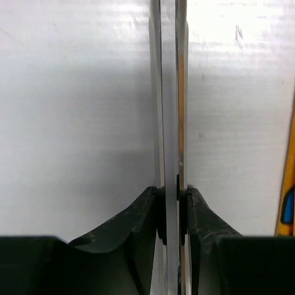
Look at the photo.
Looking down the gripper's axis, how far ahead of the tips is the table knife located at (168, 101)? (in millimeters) The approach-axis offset between the TCP and the table knife located at (168, 101) is 24 millimeters.
